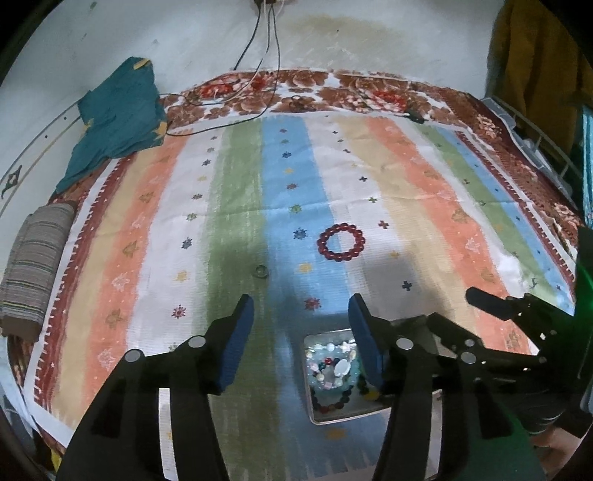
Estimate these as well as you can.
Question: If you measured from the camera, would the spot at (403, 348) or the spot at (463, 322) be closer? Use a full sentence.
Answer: Between the spot at (403, 348) and the spot at (463, 322), the one closer to the camera is the spot at (403, 348).

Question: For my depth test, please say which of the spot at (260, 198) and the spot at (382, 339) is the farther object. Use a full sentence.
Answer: Between the spot at (260, 198) and the spot at (382, 339), the greater distance from the camera belongs to the spot at (260, 198).

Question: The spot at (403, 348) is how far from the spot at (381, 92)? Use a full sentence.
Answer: Between the spot at (381, 92) and the spot at (403, 348), the distance is 949 mm.

